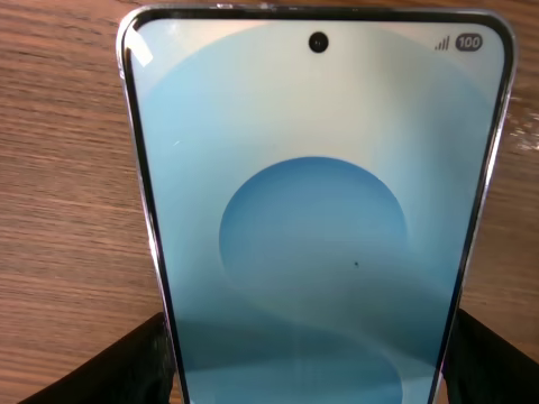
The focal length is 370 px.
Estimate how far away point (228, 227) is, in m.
0.08
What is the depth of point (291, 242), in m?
0.08
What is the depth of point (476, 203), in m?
0.08
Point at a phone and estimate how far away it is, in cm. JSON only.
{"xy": [318, 112], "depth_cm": 6.9}
